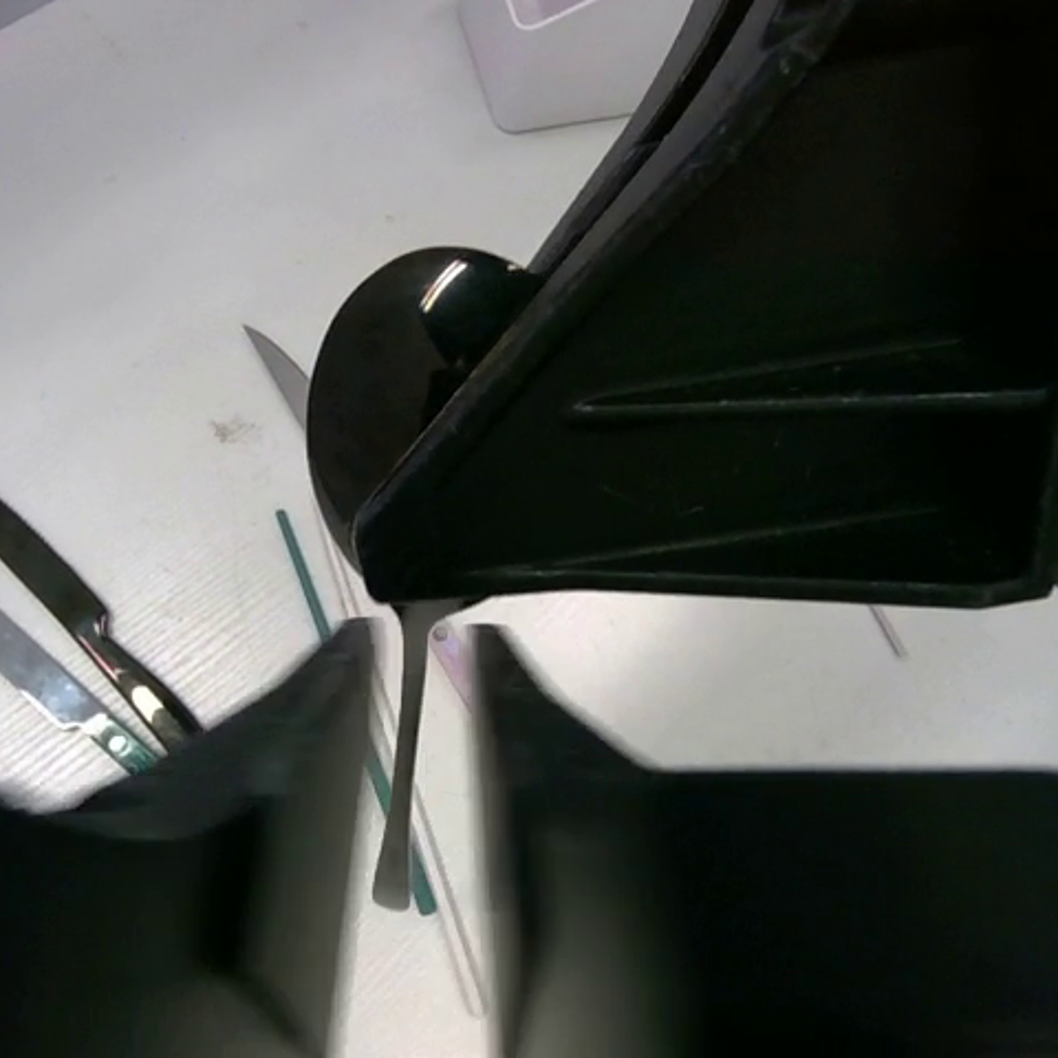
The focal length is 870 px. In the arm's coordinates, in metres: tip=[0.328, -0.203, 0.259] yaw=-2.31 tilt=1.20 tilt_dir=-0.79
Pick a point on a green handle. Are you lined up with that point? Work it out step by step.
Green handle: at (122, 746)
Where the gripper would land if lowered vertically: (422, 640)
Gap right in the image ≈ -0.108 m
Gap up in the image ≈ -0.001 m
Image right, in the arm's axes = (cos(yaw), sin(yaw)) = (cos(-2.31), sin(-2.31)) = (-0.674, -0.739)
Image up, in the arm's axes = (-sin(yaw), cos(yaw)) = (0.739, -0.674)
Move = gap right × image right + gap up × image up = -0.108 × (-0.674, -0.739) + (-0.001) × (0.739, -0.674) = (0.072, 0.080) m
New position = tip + move = (0.328, -0.203) + (0.072, 0.080) = (0.400, -0.123) m
Length of the move = √(0.072² + 0.080²) = 0.108 m
Lined up (within 0.02 m)? 0.108 ≥ 0.02, so no
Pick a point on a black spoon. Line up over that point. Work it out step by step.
Black spoon: at (402, 386)
Where the gripper would land if lowered vertically: (422, 640)
Gap right in the image ≈ -0.006 m
Gap up in the image ≈ 0.029 m
Image right, in the arm's axes = (cos(yaw), sin(yaw)) = (cos(-2.31), sin(-2.31)) = (-0.674, -0.739)
Image up, in the arm's axes = (-sin(yaw), cos(yaw)) = (0.739, -0.674)
Move = gap right × image right + gap up × image up = -0.006 × (-0.674, -0.739) + 0.029 × (0.739, -0.674) = (0.025, -0.015) m
New position = tip + move = (0.328, -0.203) + (0.025, -0.015) = (0.353, -0.218) m
Length of the move = √(0.025² + (-0.015)²) = 0.029 m
Lined up before the move (within 0.02 m)? 0.029 ≥ 0.02, so no
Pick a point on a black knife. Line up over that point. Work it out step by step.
Black knife: at (23, 552)
Where the gripper would land if lowered vertically: (422, 640)
Gap right in the image ≈ -0.160 m
Gap up in the image ≈ 0.082 m
Image right, in the arm's axes = (cos(yaw), sin(yaw)) = (cos(-2.31), sin(-2.31)) = (-0.674, -0.739)
Image up, in the arm's axes = (-sin(yaw), cos(yaw)) = (0.739, -0.674)
Move = gap right × image right + gap up × image up = -0.160 × (-0.674, -0.739) + 0.082 × (0.739, -0.674) = (0.168, 0.063) m
New position = tip + move = (0.328, -0.203) + (0.168, 0.063) = (0.496, -0.140) m
Length of the move = √(0.168² + 0.063²) = 0.179 m
Lined up before the move (within 0.02 m)? 0.179 ≥ 0.02, so no
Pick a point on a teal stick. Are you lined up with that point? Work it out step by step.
Teal stick: at (303, 576)
Where the gripper would land if lowered vertically: (422, 640)
Gap right in the image ≈ -0.037 m
Gap up in the image ≈ 0.075 m
Image right, in the arm's axes = (cos(yaw), sin(yaw)) = (cos(-2.31), sin(-2.31)) = (-0.674, -0.739)
Image up, in the arm's axes = (-sin(yaw), cos(yaw)) = (0.739, -0.674)
Move = gap right × image right + gap up × image up = -0.037 × (-0.674, -0.739) + 0.075 × (0.739, -0.674) = (0.080, -0.023) m
New position = tip + move = (0.328, -0.203) + (0.080, -0.023) = (0.408, -0.226) m
Length of the move = √(0.080² + (-0.023)²) = 0.083 m
Lined up (within 0.02 m)? 0.083 ≥ 0.02, so no
